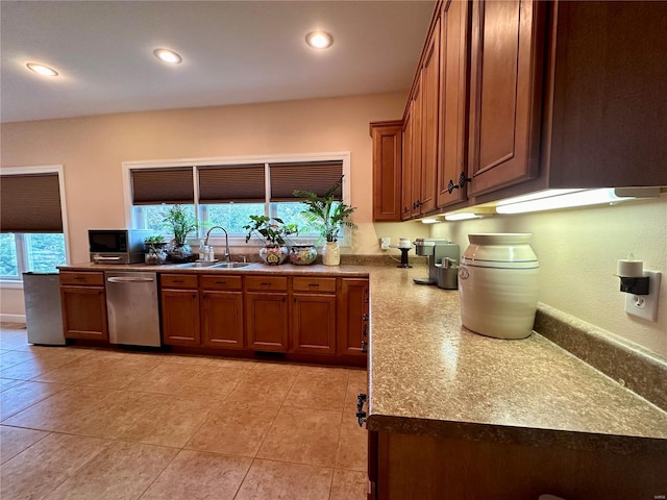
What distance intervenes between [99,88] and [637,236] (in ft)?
12.9

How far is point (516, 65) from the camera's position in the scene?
1.95 feet

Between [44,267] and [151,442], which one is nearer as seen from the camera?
[151,442]

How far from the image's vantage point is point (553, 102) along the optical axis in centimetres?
50

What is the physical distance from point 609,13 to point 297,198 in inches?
107

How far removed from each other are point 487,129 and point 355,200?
2208mm

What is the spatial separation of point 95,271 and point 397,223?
316 centimetres

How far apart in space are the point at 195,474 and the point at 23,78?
3598 mm

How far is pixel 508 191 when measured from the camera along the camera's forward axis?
2.25ft

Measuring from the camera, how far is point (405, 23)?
1853mm

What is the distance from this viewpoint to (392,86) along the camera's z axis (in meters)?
2.68

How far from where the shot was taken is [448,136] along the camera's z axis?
111 centimetres

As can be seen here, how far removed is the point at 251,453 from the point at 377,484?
1278 millimetres

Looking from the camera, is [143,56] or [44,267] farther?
[44,267]

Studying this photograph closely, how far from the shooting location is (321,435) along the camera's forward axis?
1.66m

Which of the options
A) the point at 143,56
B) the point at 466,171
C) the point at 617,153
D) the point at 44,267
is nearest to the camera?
the point at 617,153

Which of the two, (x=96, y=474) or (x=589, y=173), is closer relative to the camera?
(x=589, y=173)

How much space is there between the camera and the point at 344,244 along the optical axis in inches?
118

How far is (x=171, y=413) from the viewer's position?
186cm

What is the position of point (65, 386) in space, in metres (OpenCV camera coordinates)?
(-2.14, 1.09, 2.19)

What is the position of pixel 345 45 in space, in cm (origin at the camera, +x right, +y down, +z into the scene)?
(9, -154, 206)

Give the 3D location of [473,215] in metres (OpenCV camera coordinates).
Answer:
(0.82, -0.20, 1.59)

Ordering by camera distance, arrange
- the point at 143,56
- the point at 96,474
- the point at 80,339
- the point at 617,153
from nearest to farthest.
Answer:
1. the point at 617,153
2. the point at 96,474
3. the point at 143,56
4. the point at 80,339
